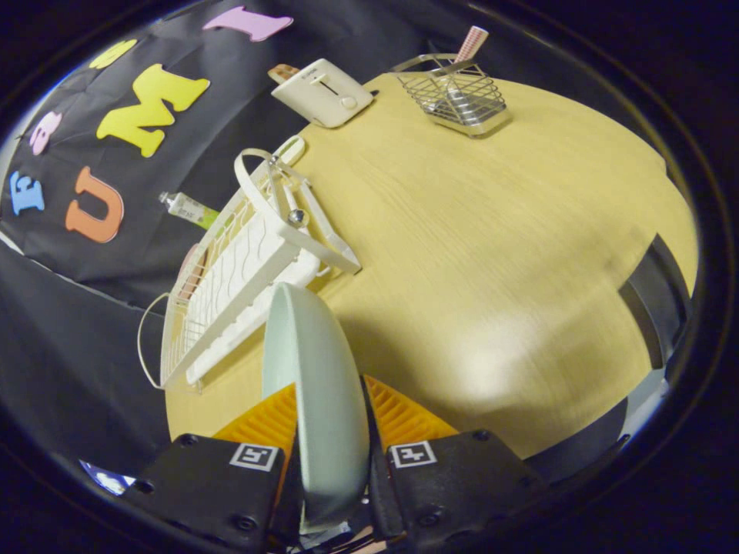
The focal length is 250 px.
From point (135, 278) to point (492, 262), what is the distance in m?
1.242

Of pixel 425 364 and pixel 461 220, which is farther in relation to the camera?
pixel 461 220

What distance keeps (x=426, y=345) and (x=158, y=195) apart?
3.028 feet

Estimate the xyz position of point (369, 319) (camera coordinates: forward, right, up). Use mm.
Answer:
(195, 0, -39)

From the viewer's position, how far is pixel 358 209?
26.8 centimetres

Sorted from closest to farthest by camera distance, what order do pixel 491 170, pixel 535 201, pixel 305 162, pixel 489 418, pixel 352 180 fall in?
pixel 489 418
pixel 535 201
pixel 491 170
pixel 352 180
pixel 305 162

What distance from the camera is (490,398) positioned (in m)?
0.117

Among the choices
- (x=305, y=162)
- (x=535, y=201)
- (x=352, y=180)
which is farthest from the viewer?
(x=305, y=162)

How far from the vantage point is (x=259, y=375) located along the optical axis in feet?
0.788

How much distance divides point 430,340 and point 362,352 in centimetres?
5.6

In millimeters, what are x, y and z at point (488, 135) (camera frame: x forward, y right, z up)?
(203, 138, 177)

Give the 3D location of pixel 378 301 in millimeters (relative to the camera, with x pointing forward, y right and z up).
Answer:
(198, 7, -22)

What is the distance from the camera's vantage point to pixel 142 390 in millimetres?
507

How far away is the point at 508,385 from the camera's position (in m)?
0.116

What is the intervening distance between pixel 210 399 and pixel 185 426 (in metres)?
0.226

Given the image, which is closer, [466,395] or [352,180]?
[466,395]

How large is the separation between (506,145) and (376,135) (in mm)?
216

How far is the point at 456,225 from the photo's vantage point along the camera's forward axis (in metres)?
0.186

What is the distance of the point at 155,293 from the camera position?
0.832 metres

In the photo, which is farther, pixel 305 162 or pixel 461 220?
pixel 305 162

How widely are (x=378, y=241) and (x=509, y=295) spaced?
5.13 inches

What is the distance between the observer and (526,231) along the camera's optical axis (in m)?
0.149

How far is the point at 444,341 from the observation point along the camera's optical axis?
0.154 m
